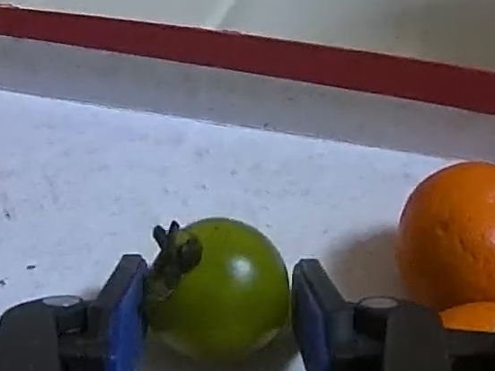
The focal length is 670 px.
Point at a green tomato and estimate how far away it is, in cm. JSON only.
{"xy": [216, 293], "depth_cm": 12.5}
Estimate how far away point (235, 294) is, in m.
0.126
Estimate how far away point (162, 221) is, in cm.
19.9
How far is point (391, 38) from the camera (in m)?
0.289
